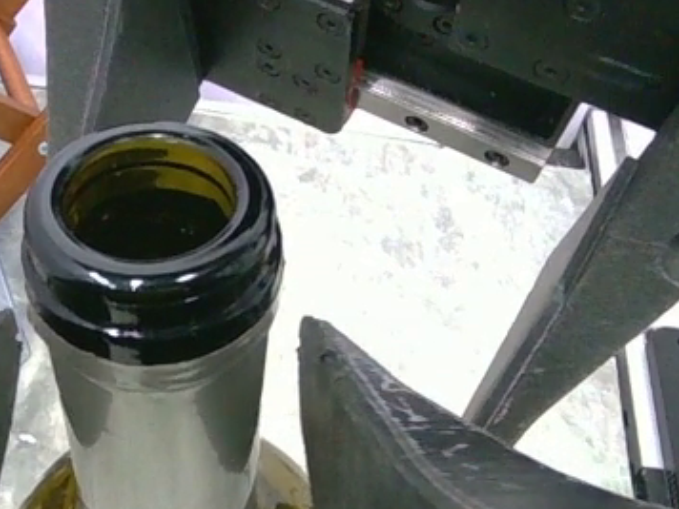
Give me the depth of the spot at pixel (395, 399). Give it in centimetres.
10.5cm.
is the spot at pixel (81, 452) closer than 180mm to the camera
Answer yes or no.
Yes.
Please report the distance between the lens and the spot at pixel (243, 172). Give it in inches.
3.7in.
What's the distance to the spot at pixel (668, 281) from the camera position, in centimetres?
14.1cm.
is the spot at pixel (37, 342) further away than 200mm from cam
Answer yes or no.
Yes.
